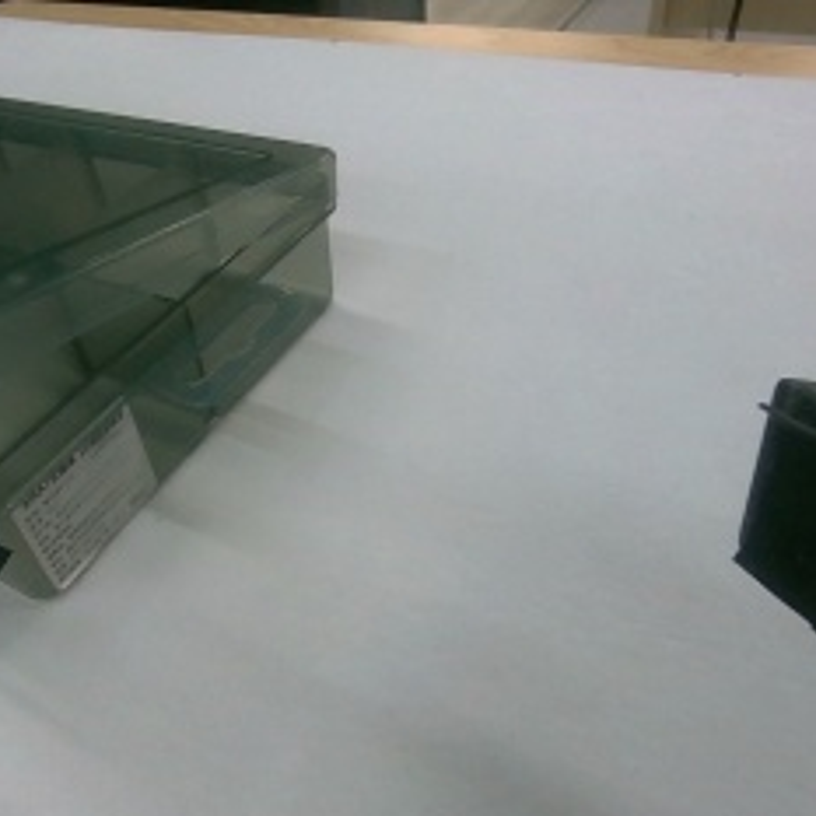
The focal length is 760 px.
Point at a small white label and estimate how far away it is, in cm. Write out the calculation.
Location: (96, 485)
Endpoints: (32, 551), (141, 442)
Size in pixels = √((141 − 32)² + (551 − 442)²) = 154 px
Real size ≈ 3.4 cm
Distance = focal length × real size / size in pixels = 760 × 3.4 / 154 = 16.8 cm
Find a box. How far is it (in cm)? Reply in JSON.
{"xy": [19, 218], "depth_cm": 21.6}
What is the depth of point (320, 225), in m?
0.214
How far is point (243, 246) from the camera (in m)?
0.191
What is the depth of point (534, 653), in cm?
14.9
